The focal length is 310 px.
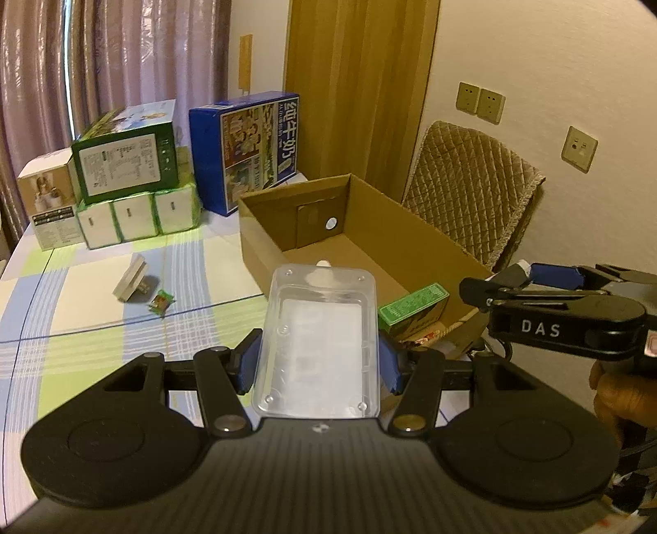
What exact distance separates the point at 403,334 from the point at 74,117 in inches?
62.75

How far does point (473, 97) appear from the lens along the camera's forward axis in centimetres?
73.5

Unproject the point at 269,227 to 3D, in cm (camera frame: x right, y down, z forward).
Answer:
(-8.3, -5.5, 50.1)

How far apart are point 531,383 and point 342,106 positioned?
0.878m

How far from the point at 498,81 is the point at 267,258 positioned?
0.792 meters

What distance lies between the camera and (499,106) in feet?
2.192

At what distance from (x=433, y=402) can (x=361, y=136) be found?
93.5 cm

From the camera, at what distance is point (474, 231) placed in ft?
2.577

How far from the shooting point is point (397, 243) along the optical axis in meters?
0.485

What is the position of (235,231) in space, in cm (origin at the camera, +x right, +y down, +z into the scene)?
(-16.8, -5.7, 58.9)

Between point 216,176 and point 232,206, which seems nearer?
point 216,176

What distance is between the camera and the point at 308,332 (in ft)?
0.447

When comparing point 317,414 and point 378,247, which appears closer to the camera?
point 317,414

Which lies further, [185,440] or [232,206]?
[232,206]

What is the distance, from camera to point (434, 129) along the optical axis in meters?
0.848

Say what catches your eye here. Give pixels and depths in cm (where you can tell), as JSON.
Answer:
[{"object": "clear plastic box", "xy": [318, 341]}, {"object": "desk", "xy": [82, 321], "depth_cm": 37.2}]

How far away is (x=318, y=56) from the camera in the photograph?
678 mm

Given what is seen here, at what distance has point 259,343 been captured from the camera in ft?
0.426
